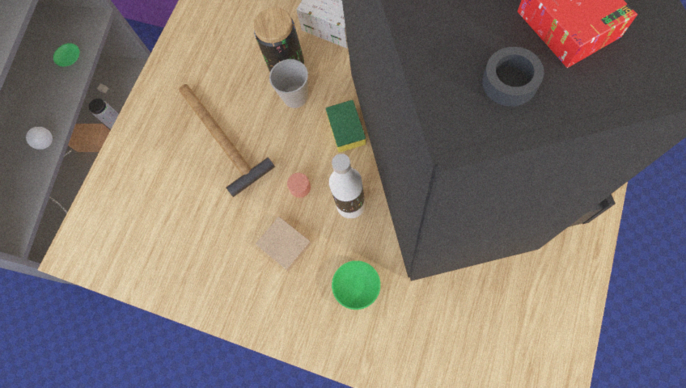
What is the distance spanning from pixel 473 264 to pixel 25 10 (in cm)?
129.4

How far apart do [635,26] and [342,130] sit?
661 mm

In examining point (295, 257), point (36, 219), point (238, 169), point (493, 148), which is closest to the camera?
point (493, 148)

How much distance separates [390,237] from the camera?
39.69 inches

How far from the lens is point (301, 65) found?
3.489 feet

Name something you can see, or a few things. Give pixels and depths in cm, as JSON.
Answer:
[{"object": "hammer", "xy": [227, 146], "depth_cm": 107.7}, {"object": "cup", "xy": [289, 81], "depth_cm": 111.9}, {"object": "box", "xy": [283, 243], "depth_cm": 99.9}]

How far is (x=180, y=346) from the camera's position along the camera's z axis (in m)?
1.866

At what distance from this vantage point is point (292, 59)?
108.8 centimetres

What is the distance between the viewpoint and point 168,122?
1.139m

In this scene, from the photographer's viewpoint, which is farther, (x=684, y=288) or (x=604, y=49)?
(x=684, y=288)

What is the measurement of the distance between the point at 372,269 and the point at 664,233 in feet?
4.716

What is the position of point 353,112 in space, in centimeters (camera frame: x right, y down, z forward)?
(2.2, -17.4, 106.7)

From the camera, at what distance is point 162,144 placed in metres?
1.122

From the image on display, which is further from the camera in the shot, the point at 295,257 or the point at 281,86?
the point at 281,86

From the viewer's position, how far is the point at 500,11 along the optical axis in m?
0.468

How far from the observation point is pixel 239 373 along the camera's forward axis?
1816 mm

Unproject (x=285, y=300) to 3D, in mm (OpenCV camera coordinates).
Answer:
(-113, 210, 985)

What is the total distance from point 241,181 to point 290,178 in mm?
106
